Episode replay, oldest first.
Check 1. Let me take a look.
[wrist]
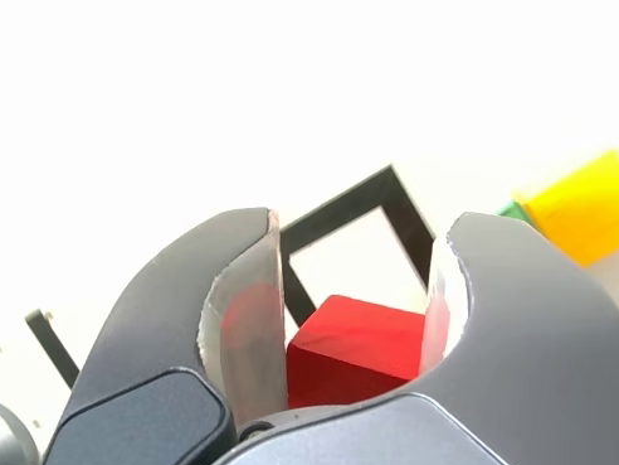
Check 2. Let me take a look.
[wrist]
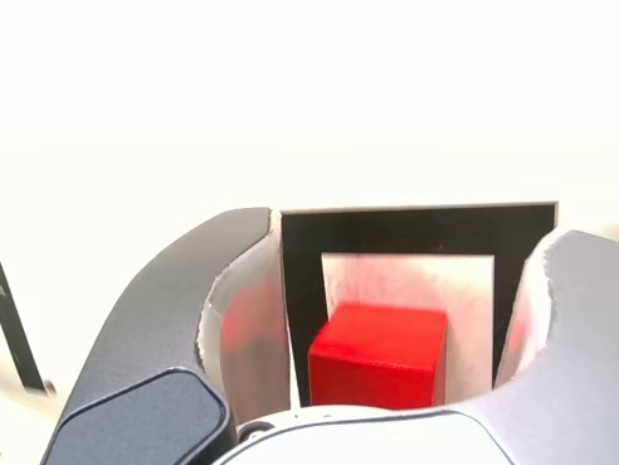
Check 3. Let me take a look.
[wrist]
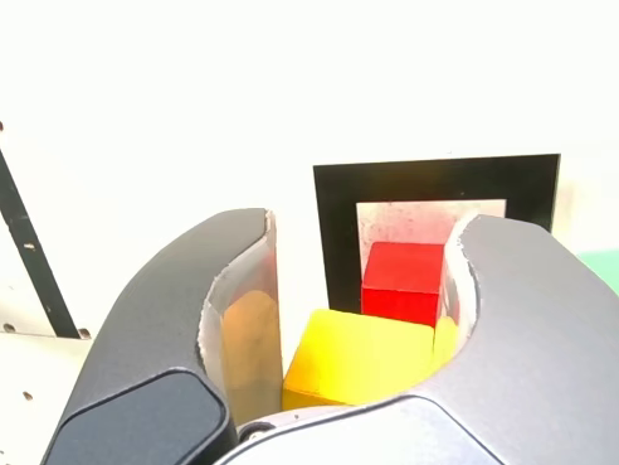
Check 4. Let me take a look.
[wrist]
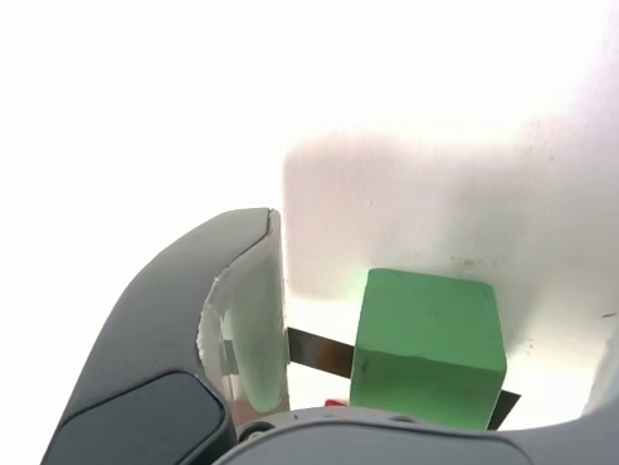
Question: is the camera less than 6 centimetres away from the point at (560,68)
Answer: No.

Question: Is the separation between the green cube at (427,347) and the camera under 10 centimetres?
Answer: No.

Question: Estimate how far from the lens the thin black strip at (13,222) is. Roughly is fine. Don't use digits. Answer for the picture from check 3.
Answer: Twenty-seven centimetres.

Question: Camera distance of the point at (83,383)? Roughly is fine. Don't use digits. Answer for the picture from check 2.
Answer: Seven centimetres.

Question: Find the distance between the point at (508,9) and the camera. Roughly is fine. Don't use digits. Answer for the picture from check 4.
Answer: Twelve centimetres.

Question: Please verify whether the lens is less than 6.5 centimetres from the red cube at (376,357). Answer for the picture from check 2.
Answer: No.

